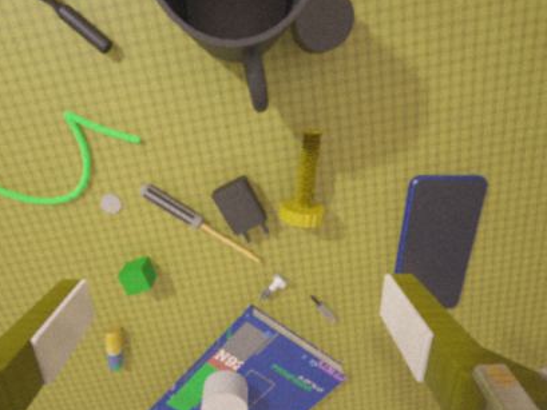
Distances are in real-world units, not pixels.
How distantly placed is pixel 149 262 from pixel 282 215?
0.462 feet

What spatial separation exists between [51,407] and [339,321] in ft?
1.153

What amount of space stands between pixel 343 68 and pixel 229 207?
14.9 cm

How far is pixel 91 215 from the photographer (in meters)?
0.282

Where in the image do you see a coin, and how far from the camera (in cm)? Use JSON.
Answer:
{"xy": [111, 203], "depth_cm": 27.7}

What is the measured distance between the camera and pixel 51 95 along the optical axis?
0.241 meters

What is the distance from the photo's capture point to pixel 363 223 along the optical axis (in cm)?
31.1

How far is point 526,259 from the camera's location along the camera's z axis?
13.50 inches

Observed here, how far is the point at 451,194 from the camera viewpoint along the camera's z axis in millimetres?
299

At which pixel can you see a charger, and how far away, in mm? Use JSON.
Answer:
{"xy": [240, 206], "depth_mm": 269}

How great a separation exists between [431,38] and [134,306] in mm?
368

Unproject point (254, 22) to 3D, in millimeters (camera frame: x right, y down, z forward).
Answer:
(-15, -141, 234)

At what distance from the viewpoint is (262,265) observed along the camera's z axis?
31.8 cm

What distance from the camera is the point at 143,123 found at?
0.257 meters

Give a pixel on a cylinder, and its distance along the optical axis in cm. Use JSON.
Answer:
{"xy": [324, 20], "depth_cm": 22.2}

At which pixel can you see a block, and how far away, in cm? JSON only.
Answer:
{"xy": [138, 275], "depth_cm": 28.3}

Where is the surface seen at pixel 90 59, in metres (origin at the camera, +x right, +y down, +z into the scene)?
(-0.147, -0.117, 0.234)

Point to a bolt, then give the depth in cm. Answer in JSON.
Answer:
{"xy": [305, 187], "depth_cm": 26.5}

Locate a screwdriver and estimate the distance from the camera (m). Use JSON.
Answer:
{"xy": [187, 215], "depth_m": 0.277}

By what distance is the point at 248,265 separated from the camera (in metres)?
0.316
